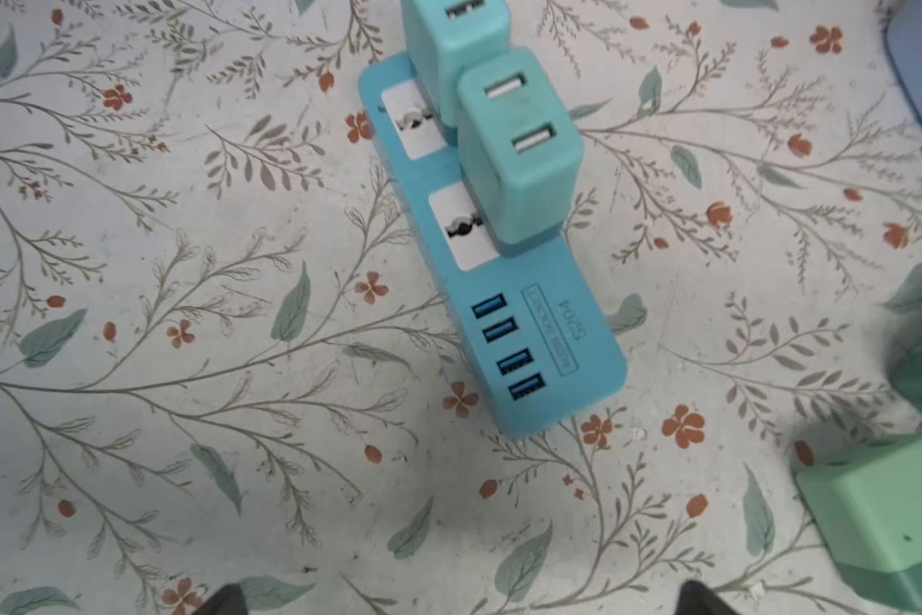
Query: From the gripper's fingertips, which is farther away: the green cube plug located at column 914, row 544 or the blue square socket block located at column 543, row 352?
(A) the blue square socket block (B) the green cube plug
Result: (B) the green cube plug
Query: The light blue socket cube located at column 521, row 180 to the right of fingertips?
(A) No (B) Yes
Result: (B) Yes
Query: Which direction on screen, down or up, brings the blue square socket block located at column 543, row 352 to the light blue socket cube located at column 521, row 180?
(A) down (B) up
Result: (B) up
